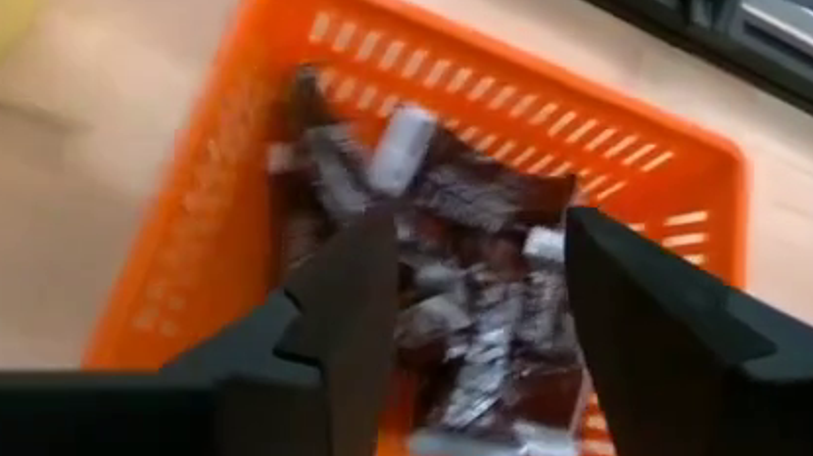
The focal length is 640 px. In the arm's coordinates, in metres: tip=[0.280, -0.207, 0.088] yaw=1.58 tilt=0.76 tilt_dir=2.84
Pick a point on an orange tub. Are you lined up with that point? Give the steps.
Orange tub: at (206, 208)
Going straight down, the gripper lands at: (381, 299)
Error right in the picture: about -0.052 m
Error up in the picture: about 0.016 m
Picture right, in the arm's axes = (cos(yaw), sin(yaw)) = (cos(1.58), sin(1.58)) = (-0.009, 1.000)
Picture up, in the arm's axes = (-sin(yaw), cos(yaw)) = (-1.000, -0.009)
Move = error right * picture right + error up * picture up = -0.052 * (-0.009, 1.000) + 0.016 * (-1.000, -0.009) = (-0.016, -0.052) m
Target = tip + move = (0.280, -0.207) + (-0.016, -0.052) = (0.264, -0.259) m
Distance to move = sqrt((-0.016)^2 + (-0.052)^2) = 0.054 m
Lined up (within 0.02 m)? 0.054 >= 0.02, so no
